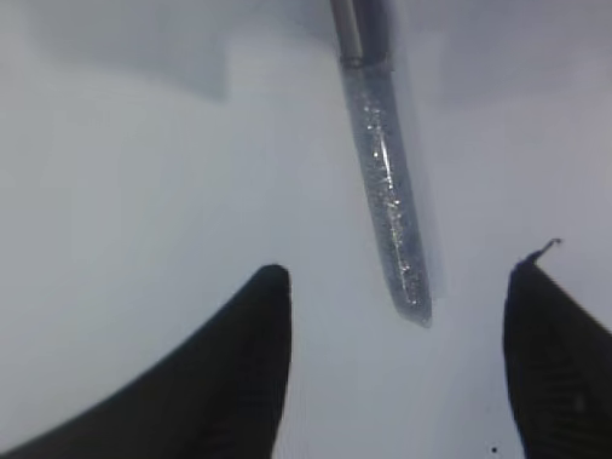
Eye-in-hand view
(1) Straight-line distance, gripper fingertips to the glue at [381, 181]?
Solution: 0.07 m
